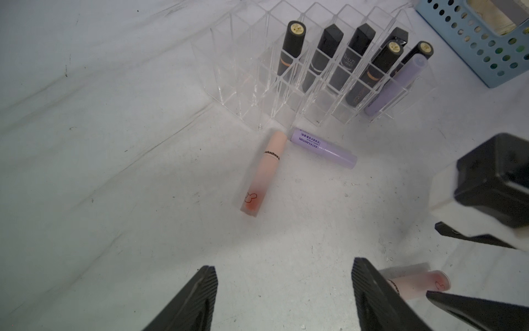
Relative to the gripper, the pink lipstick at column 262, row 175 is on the left.
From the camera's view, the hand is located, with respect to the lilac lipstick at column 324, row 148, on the left.
